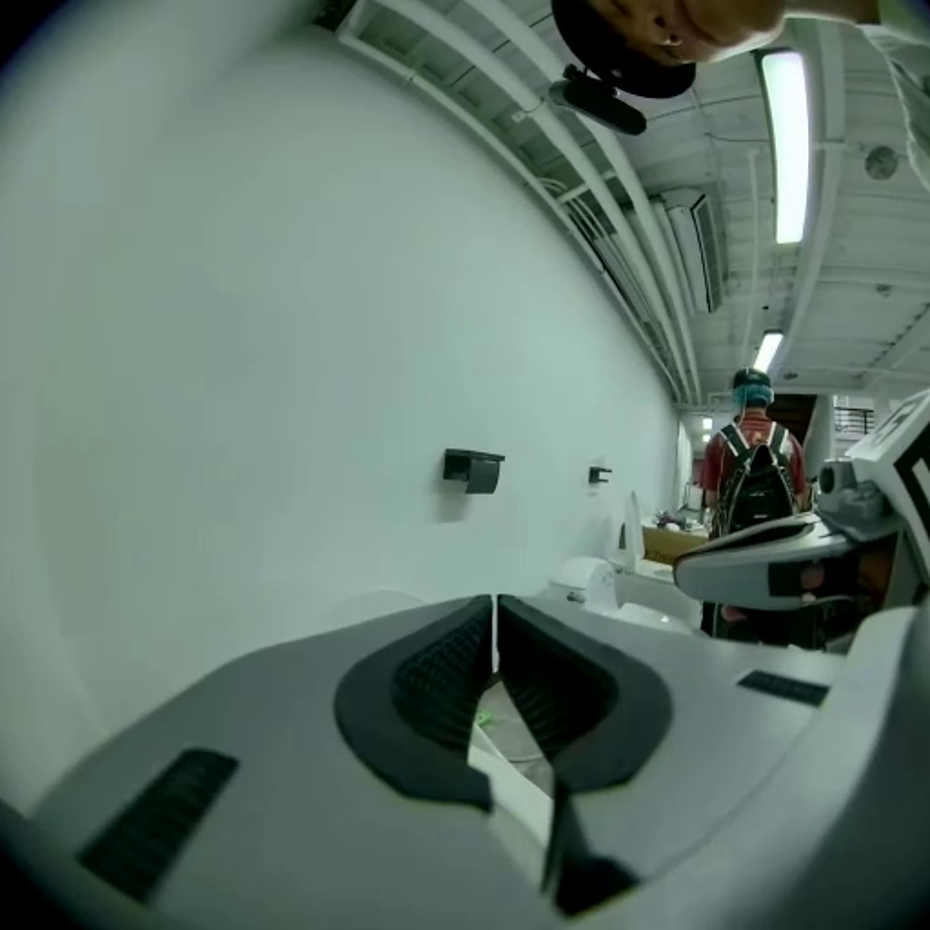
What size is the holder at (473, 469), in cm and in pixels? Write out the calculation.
Actual size ~ 18.1 cm
Edges: (441, 467), (499, 476)
Apparent size = sqrt((499 - 441)**2 + (476 - 467)**2) = 59 px
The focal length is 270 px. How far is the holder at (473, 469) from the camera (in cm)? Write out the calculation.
Distance = focal length * actual size / apparent size = 270 * 18.1 / 59 = 82.8 cm
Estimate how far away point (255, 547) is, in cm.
46.8
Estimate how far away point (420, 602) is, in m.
0.47
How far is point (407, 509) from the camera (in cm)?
75.2
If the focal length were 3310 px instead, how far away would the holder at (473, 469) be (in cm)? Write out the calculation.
Distance = focal length * actual size / apparent size = 3310 * 18.1 / 59 = 1015.4 cm
